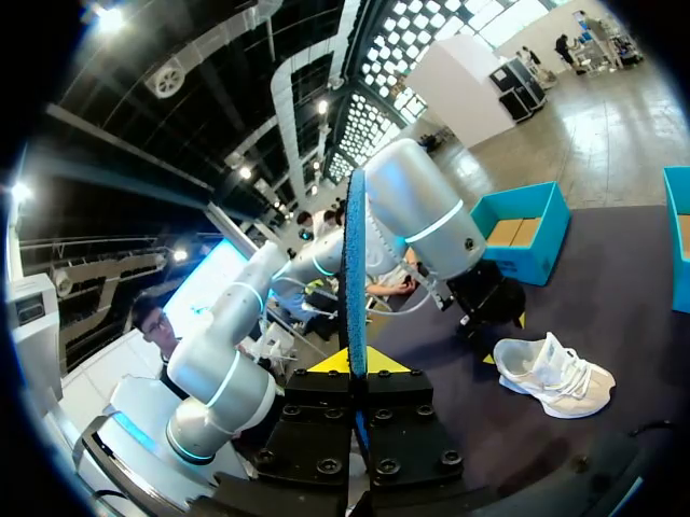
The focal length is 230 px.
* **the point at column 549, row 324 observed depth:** 0.39 m
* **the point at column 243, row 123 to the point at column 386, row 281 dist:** 5.67 m
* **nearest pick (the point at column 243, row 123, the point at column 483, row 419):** the point at column 483, row 419
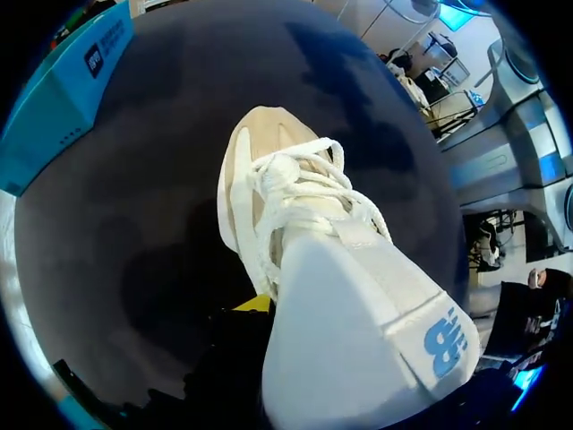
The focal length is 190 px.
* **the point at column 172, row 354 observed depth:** 0.13 m
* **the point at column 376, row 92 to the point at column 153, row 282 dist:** 0.45 m
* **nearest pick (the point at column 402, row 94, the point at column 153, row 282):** the point at column 153, row 282
